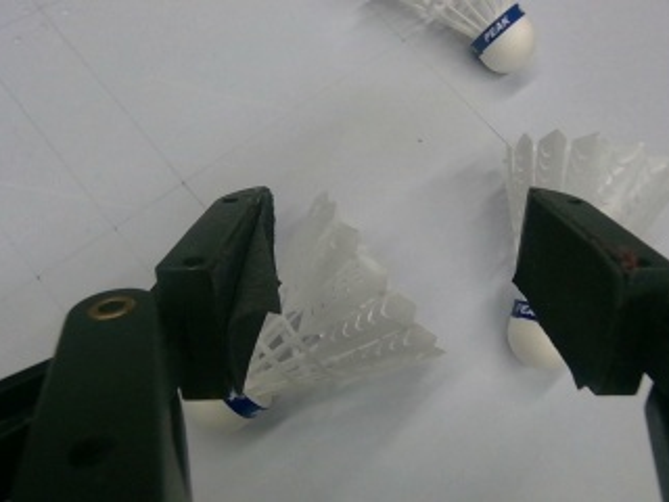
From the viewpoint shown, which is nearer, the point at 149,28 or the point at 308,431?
the point at 308,431

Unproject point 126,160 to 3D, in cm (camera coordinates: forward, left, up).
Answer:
(18.7, 8.2, 3.6)

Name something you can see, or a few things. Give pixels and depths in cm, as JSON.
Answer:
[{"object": "shuttlecock", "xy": [335, 323], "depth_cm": 12.4}]

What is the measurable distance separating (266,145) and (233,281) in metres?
0.12

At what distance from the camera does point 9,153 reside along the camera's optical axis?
0.606 feet

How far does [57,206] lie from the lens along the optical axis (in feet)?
0.59

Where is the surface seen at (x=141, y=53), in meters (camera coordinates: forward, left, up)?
(0.202, 0.082, 0.085)

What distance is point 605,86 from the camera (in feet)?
0.70

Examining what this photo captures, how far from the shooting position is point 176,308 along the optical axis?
0.08 metres

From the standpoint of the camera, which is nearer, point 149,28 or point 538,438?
point 538,438

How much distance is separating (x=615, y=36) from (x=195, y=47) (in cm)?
21.0

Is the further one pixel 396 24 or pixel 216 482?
pixel 396 24

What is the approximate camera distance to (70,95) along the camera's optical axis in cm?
19.4

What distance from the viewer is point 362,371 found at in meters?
0.14

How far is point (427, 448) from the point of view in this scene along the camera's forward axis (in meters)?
0.16

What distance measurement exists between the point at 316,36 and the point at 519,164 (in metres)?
0.11

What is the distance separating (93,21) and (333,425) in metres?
0.20

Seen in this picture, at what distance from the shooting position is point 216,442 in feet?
0.52
